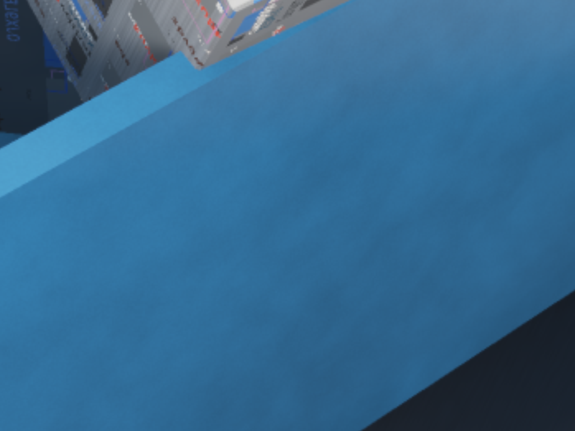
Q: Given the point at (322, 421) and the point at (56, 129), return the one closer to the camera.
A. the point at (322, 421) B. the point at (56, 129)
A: B
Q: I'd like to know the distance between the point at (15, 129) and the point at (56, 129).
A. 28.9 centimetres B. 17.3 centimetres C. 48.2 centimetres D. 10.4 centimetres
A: A
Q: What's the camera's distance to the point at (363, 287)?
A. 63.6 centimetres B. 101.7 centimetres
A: A
